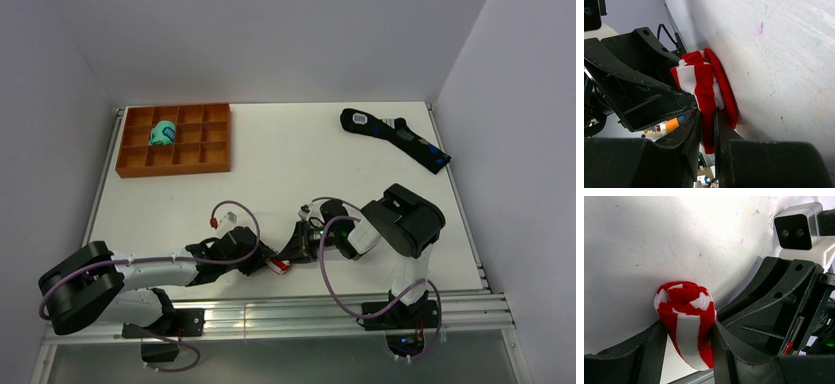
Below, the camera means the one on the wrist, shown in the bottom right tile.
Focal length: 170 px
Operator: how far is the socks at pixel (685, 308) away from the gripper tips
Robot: My estimate: 2.8 cm.
